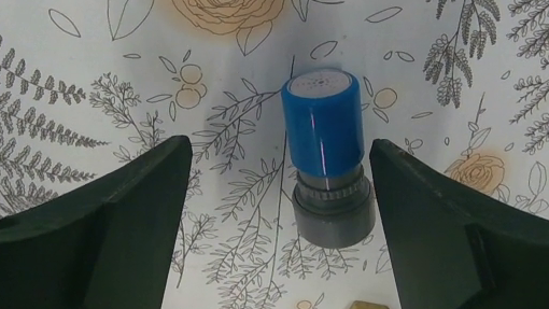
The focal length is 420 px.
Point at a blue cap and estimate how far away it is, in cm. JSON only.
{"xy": [321, 100], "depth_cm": 13.7}
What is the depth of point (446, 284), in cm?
8.1
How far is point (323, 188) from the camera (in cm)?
15.4
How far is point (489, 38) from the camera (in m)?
0.16
